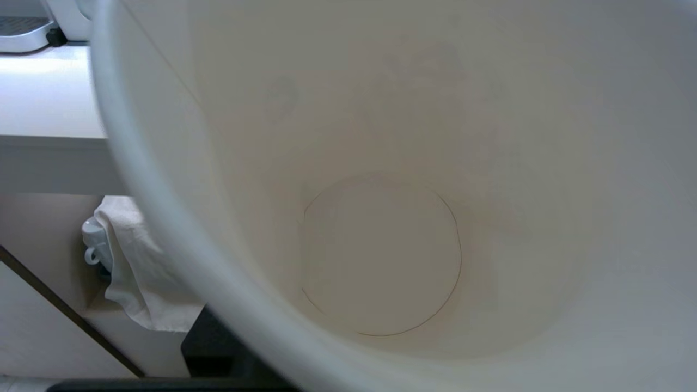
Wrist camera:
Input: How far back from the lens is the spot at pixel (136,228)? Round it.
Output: Approximately 74 cm.
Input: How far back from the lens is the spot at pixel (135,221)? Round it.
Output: Approximately 74 cm.
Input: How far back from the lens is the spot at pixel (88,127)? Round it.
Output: Approximately 43 cm.
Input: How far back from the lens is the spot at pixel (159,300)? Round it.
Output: Approximately 78 cm.
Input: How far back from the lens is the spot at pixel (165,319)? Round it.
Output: Approximately 77 cm.
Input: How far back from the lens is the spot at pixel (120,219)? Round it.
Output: Approximately 74 cm.
